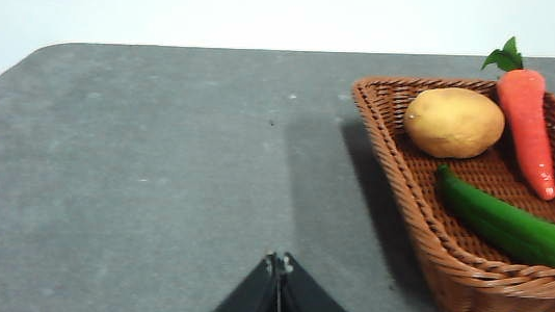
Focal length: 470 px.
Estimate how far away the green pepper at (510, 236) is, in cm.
30.7
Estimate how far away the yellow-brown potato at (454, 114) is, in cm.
41.0
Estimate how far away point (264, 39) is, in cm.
72.0
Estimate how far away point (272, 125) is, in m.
0.49
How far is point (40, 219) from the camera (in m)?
0.34
